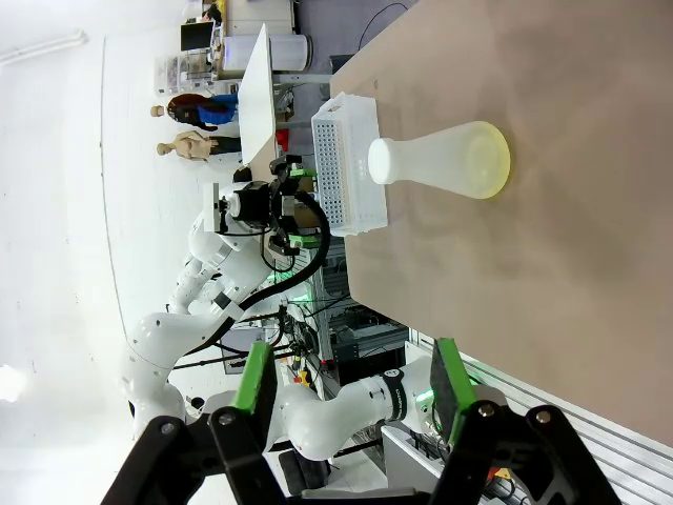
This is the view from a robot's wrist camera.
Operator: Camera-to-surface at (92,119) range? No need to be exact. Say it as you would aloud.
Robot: Three hundred twenty centimetres
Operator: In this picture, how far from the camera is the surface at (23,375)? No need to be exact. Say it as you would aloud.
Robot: Three hundred one centimetres
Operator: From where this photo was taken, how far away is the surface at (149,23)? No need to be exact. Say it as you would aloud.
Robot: Three hundred twenty-eight centimetres
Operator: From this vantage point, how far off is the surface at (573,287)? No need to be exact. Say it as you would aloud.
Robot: Thirty-eight centimetres
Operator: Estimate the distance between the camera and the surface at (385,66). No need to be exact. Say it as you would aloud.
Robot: Sixty-seven centimetres
